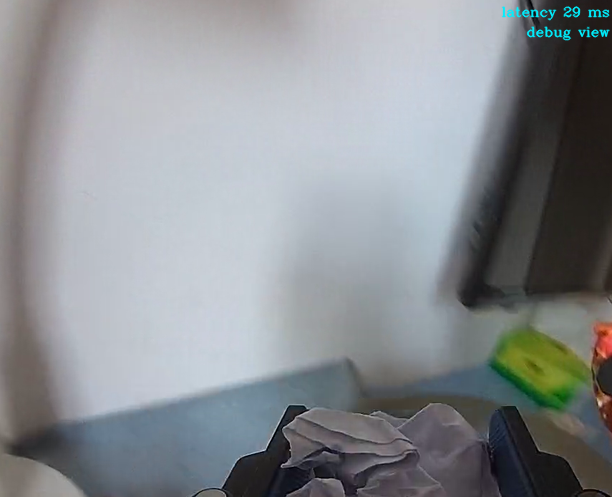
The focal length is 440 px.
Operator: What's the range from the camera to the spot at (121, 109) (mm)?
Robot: 270 millimetres
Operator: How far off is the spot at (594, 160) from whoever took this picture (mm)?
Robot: 361 millimetres
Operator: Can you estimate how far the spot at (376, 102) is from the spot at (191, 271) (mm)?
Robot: 203 millimetres
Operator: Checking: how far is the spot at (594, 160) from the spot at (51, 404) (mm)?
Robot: 538 millimetres
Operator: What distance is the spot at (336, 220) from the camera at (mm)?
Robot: 384 millimetres
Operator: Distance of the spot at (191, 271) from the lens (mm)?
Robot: 337 millimetres
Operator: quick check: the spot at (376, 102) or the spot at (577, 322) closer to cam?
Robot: The spot at (376, 102)
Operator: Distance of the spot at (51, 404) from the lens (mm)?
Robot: 304 millimetres
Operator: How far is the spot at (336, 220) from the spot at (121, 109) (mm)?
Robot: 203 millimetres
